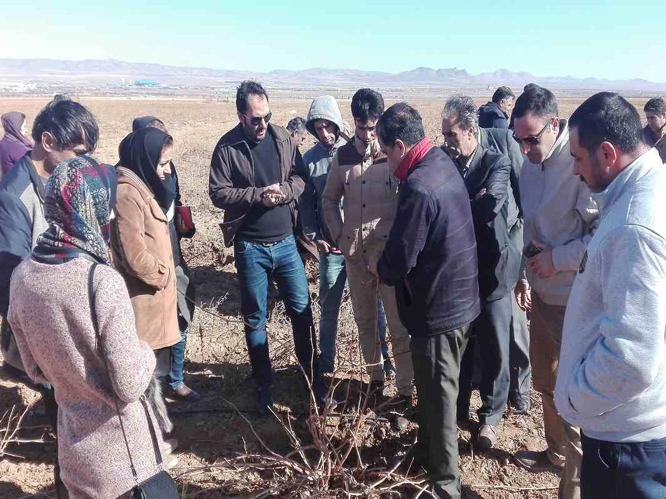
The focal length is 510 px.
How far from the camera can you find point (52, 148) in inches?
107

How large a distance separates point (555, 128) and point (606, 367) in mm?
1688

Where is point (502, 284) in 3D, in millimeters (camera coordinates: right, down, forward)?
(1049, 215, 3151)

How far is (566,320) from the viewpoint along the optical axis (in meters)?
1.72

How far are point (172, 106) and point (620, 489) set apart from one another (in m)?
53.3

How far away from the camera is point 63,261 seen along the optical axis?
1.64 meters

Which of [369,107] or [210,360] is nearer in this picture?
[369,107]

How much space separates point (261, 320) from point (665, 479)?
2.53 m

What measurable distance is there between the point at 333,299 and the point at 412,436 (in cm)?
118

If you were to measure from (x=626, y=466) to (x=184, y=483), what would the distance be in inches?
89.9

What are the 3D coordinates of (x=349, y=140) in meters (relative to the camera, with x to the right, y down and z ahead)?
(0.12, -0.77, 3.64)

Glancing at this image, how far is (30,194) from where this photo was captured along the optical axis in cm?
268

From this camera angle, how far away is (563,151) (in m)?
2.71

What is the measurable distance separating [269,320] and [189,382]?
45.5 inches

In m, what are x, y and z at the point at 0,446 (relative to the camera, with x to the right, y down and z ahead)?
(-2.09, 1.24, 3.27)

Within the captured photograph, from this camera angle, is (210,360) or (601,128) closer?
(601,128)

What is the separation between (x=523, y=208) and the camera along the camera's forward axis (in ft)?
9.76

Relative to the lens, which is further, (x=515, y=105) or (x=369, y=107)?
(x=369, y=107)

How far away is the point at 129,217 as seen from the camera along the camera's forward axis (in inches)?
111

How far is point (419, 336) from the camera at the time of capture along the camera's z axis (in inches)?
101

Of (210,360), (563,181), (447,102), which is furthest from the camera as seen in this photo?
(210,360)

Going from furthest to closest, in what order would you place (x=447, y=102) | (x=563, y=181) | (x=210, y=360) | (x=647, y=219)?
(x=210, y=360), (x=447, y=102), (x=563, y=181), (x=647, y=219)

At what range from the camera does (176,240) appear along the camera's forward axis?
143 inches
